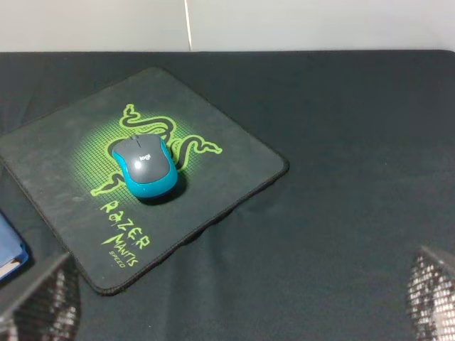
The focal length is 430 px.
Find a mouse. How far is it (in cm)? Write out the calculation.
Location: (143, 158)
Edge pixels: (124, 176), (169, 154)
Span in the image = sqrt((169 - 124)^2 + (176 - 154)^2) = 50 px
True span: about 5.3 cm
Distance = focal length * true span / span in the image = 430 * 5.3 / 50 = 45.6 cm
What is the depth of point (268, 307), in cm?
38.0
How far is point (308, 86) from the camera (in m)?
0.592
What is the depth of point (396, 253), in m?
0.412
